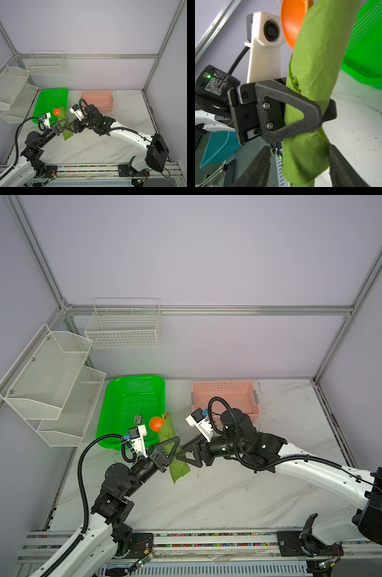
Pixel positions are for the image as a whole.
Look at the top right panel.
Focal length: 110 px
### For the napkin @ 315,56, what's the left/right correction for the gripper?
1.3 centimeters right

### vertical offset of the napkin @ 315,56 from the tool axis in the gripper's frame?
A: 7.5 centimeters down
B: 7.5 centimeters up
B

### how far forward along the approach axis is the napkin @ 315,56 relative to the finger tips
1.0 centimeters

